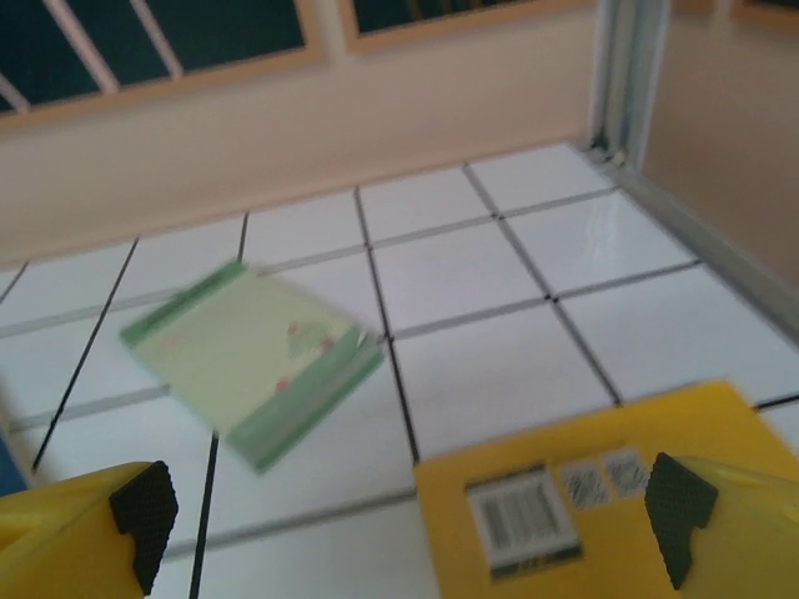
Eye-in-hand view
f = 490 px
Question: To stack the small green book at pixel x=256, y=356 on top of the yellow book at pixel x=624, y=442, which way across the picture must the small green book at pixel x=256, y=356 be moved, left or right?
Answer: right

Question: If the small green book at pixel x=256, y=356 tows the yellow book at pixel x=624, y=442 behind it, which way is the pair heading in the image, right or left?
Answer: left

